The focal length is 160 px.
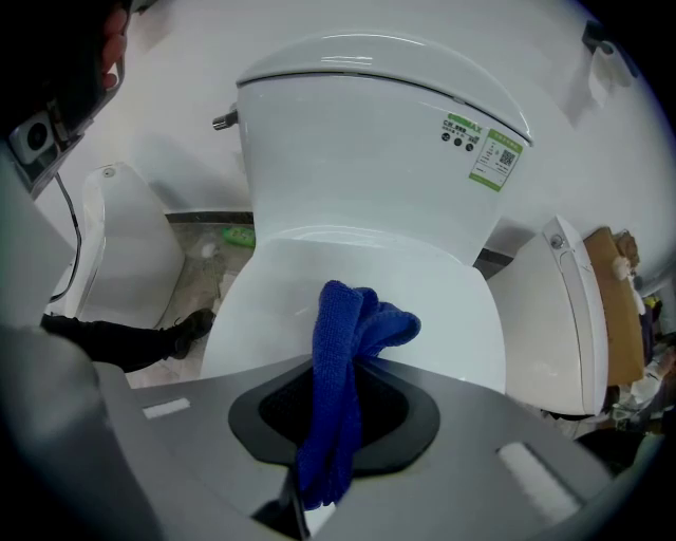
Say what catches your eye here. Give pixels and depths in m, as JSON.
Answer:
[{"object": "lid", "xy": [444, 308], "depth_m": 0.152}, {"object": "cloth", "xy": [343, 371], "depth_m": 0.081}, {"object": "tank", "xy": [359, 138], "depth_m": 0.149}]

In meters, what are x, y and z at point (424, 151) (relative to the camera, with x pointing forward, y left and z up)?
(0.149, -0.100, 0.145)

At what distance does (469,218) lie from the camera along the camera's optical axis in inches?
7.67

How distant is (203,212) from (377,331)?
3.455ft

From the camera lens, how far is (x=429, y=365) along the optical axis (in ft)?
0.440

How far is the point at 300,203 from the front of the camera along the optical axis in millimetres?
214

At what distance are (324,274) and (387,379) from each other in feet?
0.363

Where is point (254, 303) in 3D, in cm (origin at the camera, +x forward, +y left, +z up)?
(14.6, 8.4, -2.9)

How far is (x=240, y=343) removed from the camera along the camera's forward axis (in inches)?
5.21

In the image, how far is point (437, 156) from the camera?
0.491ft

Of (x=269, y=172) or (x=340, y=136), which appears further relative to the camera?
(x=269, y=172)

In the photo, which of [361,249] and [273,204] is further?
[273,204]

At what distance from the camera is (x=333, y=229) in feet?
0.791

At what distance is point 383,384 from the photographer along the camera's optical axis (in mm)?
67

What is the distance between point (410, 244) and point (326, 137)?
0.192m

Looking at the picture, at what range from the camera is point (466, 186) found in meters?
0.166

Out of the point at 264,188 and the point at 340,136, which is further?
the point at 264,188

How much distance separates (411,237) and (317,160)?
175 millimetres
